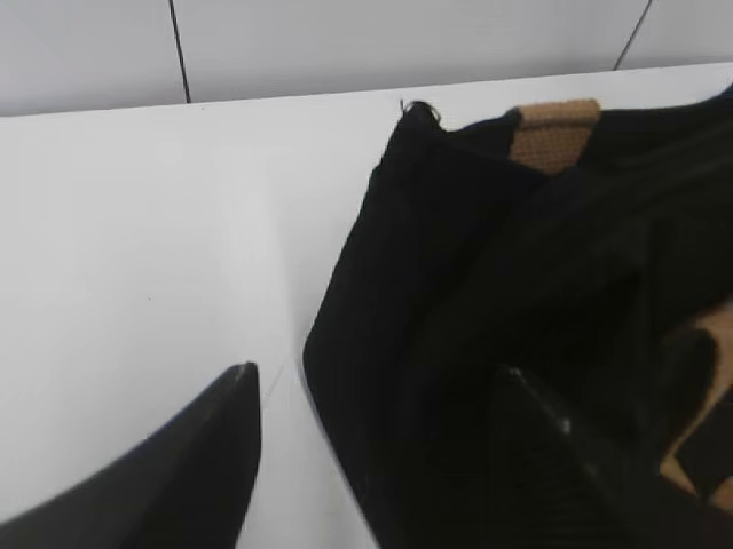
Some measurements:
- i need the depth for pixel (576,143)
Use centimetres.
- 17.8 centimeters.
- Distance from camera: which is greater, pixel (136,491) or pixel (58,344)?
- Pixel (58,344).
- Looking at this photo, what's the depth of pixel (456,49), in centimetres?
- 47.3 centimeters.
